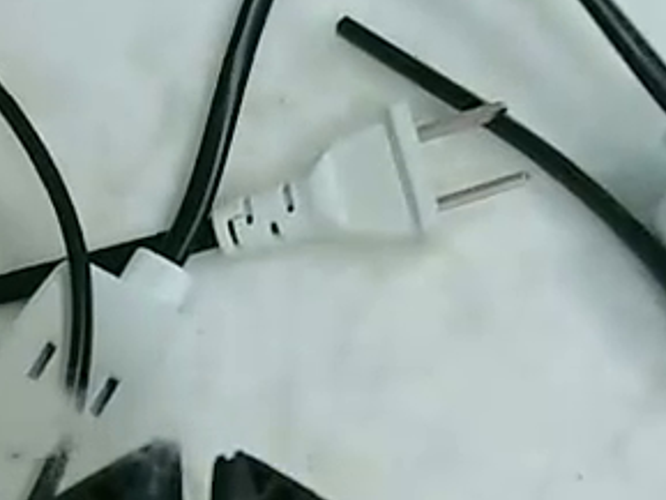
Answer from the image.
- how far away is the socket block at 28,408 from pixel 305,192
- approx. 5.8 cm
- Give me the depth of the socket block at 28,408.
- approx. 15.9 cm
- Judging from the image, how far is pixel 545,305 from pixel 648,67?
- approx. 4.1 cm
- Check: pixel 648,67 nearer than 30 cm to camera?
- yes
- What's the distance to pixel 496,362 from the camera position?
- approx. 17.7 cm
